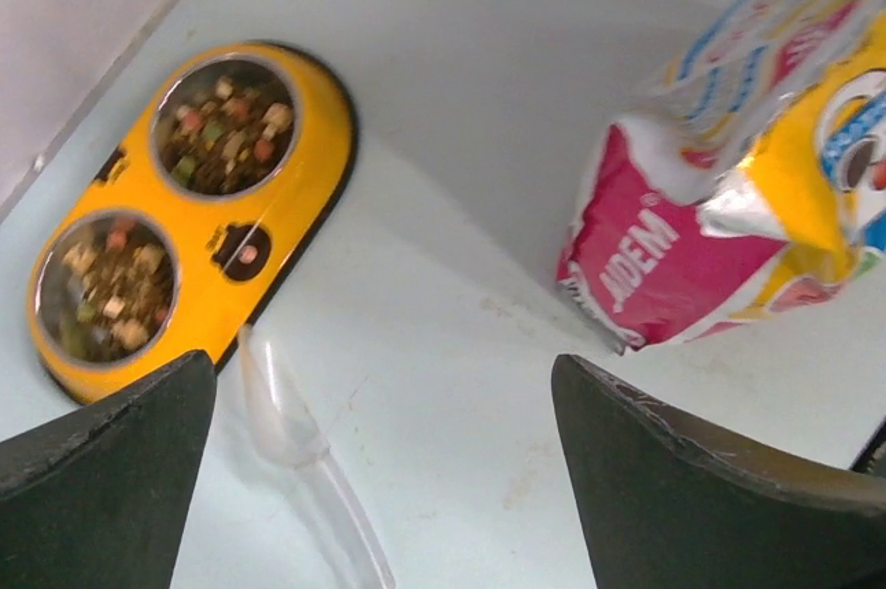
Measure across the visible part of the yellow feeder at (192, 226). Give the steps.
Real size ≈ 18.7 cm
Endpoints: (106, 163), (275, 287)
Apparent size = √((275 - 106)² + (287 - 163)²) = 210 px
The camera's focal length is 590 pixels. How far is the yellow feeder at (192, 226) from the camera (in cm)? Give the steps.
Depth = focal length × real size / apparent size = 590 × 18.7 / 210 = 52.5 cm
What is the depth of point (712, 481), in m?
0.08
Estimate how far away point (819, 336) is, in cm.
42.1
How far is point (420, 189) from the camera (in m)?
0.50
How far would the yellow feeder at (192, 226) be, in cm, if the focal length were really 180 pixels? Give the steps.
Depth = focal length × real size / apparent size = 180 × 18.7 / 210 = 16.0 cm
